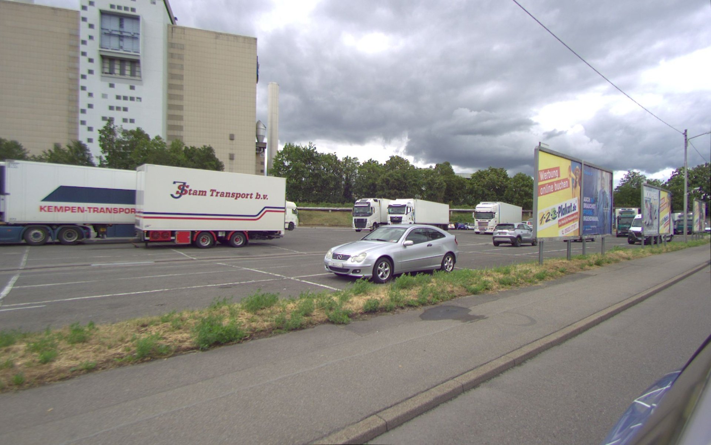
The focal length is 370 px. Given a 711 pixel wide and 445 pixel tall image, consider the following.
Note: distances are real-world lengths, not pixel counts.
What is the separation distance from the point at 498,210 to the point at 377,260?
4152 cm

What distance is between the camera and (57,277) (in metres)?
9.40

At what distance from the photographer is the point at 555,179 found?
1169 centimetres

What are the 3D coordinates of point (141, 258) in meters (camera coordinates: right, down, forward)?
(-8.58, 1.59, 15.08)

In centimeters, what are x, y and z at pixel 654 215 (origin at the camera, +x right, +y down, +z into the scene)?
(1690, -13, 2047)

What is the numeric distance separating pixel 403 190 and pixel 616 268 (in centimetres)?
6718

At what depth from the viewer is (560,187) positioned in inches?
471

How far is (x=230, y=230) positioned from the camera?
66.0 feet

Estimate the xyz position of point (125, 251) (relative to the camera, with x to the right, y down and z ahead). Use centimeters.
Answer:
(-1029, 148, 1680)

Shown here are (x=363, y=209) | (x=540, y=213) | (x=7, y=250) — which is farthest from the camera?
(x=363, y=209)

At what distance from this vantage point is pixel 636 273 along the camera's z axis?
10807 mm

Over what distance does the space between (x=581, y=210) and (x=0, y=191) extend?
990 inches

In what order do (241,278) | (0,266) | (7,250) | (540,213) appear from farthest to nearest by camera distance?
(7,250)
(0,266)
(540,213)
(241,278)

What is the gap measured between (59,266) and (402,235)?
38.4 ft

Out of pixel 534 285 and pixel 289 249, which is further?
pixel 289 249

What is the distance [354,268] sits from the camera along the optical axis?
864cm

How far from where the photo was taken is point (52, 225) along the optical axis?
62.1 ft

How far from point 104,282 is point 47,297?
1.71 m

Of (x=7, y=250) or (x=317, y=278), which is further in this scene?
(x=7, y=250)

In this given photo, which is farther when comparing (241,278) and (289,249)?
(289,249)

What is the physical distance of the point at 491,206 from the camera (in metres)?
45.0

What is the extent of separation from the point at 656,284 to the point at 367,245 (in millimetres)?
7081

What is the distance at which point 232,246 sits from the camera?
2088 cm
